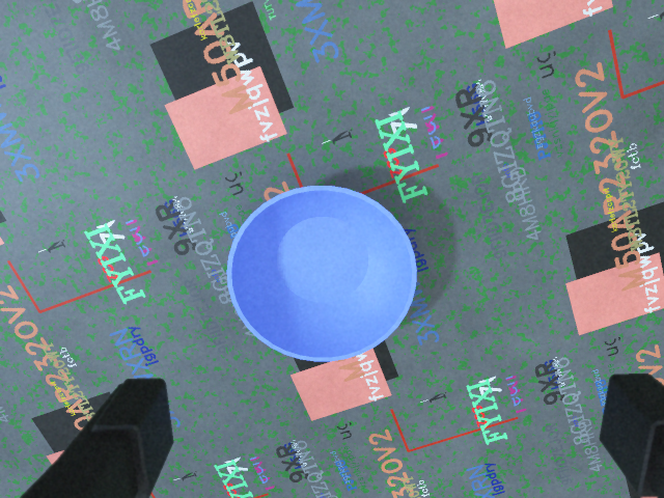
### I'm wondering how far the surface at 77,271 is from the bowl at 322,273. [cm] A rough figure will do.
17 centimeters

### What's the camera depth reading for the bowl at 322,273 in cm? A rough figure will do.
37 centimeters

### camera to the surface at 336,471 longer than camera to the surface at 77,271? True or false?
true

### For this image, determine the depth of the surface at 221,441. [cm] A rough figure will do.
42 centimeters

